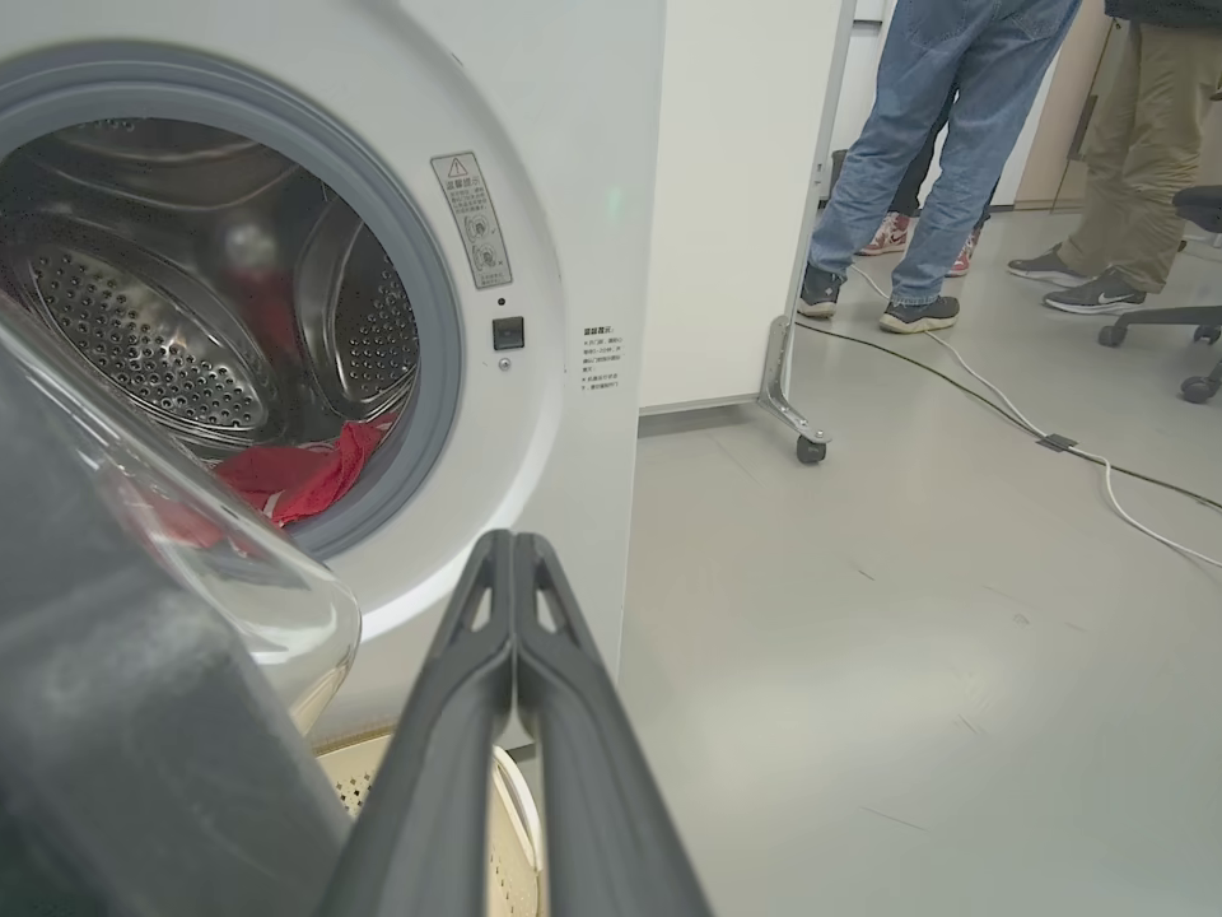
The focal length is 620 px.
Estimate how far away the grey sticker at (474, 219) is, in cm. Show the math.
Physical span ≈ 7.7 cm
Edges: (451, 155), (499, 285)
Span in pixels = √((499 - 451)² + (285 - 155)²) = 139 px
Depth = focal length · physical span / span in pixels = 620 · 7.7 / 139 = 34.3 cm
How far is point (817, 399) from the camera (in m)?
1.367
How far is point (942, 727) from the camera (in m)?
0.673
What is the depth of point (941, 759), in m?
0.640
